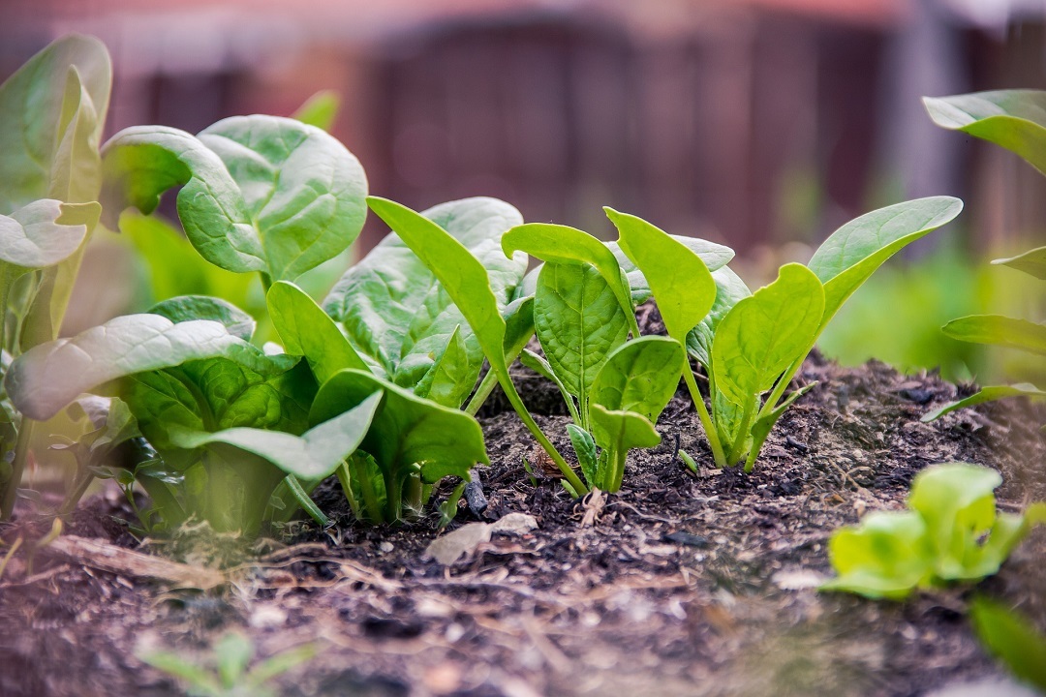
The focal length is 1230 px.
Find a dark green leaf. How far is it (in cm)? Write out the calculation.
Location: (415, 292)
Edge pixels: (361, 353), (506, 205)
Apparent size = sqrt((506 - 361)**2 + (353 - 205)**2) = 207 px
Physical size ~ 8.0 cm
Depth = focal length * physical size / apparent size = 1230 * 8.0 / 207 = 47.5 cm
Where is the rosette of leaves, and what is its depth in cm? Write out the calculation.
Location: (763, 316)
Edge pixels: (685, 369), (949, 196)
Apparent size = sqrt((949 - 685)**2 + (369 - 196)**2) = 316 px
Physical size ~ 10.9 cm
Depth = focal length * physical size / apparent size = 1230 * 10.9 / 316 = 42.4 cm
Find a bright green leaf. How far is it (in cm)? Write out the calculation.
Location: (297, 448)
Edge pixels: (175, 444), (366, 432)
Apparent size = sqrt((366 - 175)**2 + (444 - 432)**2) = 191 px
Physical size ~ 5.7 cm
Depth = focal length * physical size / apparent size = 1230 * 5.7 / 191 = 36.7 cm
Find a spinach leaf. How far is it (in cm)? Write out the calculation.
Location: (470, 303)
Edge pixels: (384, 198), (585, 491)
Apparent size = sqrt((585 - 384)**2 + (491 - 198)**2) = 355 px
Physical size ~ 11.9 cm
Depth = focal length * physical size / apparent size = 1230 * 11.9 / 355 = 41.2 cm
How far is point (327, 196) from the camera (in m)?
0.47
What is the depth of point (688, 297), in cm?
42.1
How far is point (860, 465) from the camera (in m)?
0.46
